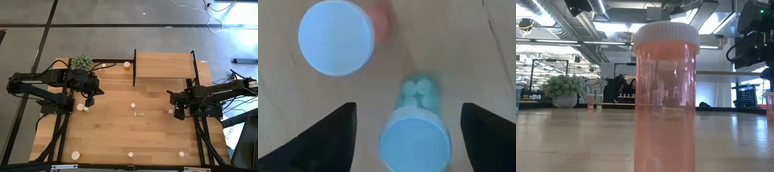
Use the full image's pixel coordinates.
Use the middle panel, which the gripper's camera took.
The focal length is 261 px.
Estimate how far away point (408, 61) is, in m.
0.148
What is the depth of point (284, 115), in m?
0.169
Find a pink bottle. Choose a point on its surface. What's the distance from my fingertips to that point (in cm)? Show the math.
Where the fingertips would meet: at (411, 115), depth ≈ 10.9 cm
Pink bottle: at (337, 35), depth ≈ 8.7 cm
Ahead = object depth - fingertip depth = 8.7 - 10.9 = -2.2 cm
Right of the fingertips ≈ -2.7 cm
Down from the fingertips ≈ -3.0 cm
Straight-line distance = √(ahead² + right² + down²) = √((-2.2)² + (-2.7)² + (-3.0)²) = 4.6 cm
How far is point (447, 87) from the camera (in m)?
0.148
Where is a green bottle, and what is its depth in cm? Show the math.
Position in the image: (415, 137)
Opposite edges: (380, 137), (442, 121)
Apparent size = √((442 - 380)² + (137 - 121)²) = 64 px
True size ≈ 2.2 cm
Distance from the camera = focal length × true size / apparent size = 261 × 2.2 / 64 = 9.0 cm
